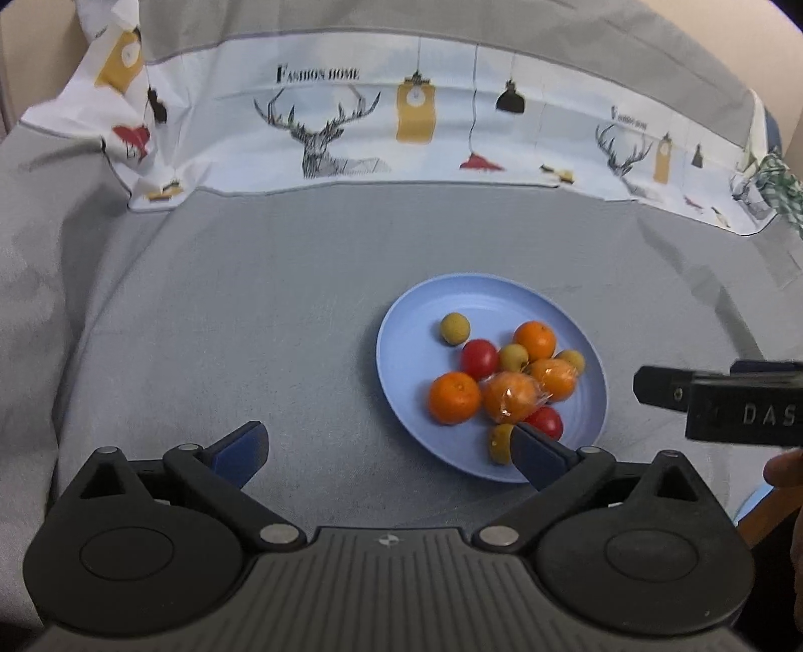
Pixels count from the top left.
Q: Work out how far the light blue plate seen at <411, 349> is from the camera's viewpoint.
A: That's 0.305m.
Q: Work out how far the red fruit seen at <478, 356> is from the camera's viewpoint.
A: That's 0.288m.
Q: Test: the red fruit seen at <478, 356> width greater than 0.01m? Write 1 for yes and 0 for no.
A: 1
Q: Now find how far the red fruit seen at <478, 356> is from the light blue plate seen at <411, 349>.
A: About 0.055m, straight-line.
